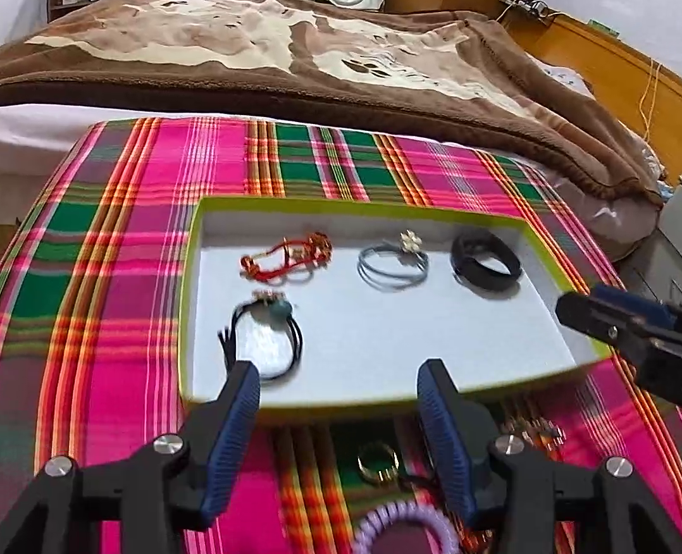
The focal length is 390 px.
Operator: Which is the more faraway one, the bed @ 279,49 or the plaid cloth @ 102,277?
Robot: the bed
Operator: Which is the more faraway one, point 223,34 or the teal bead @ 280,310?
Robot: point 223,34
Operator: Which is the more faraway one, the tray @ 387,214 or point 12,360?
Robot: the tray @ 387,214
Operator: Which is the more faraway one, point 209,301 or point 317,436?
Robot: point 209,301
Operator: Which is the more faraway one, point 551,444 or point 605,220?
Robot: point 605,220
